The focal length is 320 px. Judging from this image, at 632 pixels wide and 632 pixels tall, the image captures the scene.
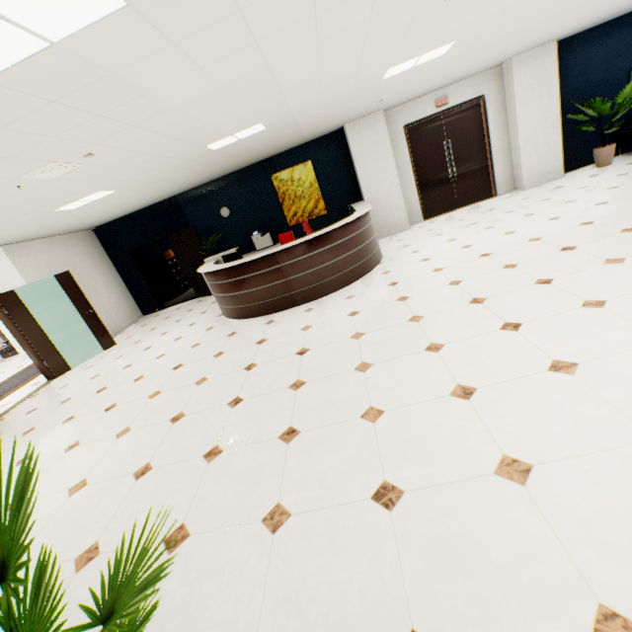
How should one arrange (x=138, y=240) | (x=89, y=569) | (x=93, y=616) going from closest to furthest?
1. (x=93, y=616)
2. (x=89, y=569)
3. (x=138, y=240)

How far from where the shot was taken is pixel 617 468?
1.67m

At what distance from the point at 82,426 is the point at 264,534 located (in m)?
3.77

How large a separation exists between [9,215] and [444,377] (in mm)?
6496

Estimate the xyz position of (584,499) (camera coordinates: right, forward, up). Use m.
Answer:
(1.35, 1.59, -0.92)

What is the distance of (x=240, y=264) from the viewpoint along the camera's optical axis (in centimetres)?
576

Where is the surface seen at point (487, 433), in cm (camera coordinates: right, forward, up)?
(115, 212, -79)

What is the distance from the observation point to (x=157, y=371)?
17.5ft

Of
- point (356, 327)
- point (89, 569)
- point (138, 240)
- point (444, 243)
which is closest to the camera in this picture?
point (89, 569)

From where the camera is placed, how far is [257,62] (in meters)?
2.88

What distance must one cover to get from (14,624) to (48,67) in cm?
273

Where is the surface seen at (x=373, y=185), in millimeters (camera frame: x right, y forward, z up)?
(1538, 8414, 3484)

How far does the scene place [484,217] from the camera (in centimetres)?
717

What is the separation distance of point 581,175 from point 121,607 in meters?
10.6

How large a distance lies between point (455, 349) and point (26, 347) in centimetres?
858

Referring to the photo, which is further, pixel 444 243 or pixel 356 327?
pixel 444 243

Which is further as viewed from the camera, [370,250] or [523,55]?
[523,55]

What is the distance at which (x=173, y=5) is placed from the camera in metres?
1.81

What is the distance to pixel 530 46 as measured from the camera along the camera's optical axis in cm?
688

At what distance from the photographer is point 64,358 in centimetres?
727

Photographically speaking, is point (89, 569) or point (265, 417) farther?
point (265, 417)

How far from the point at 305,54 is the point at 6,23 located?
7.84ft

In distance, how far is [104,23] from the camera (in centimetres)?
175
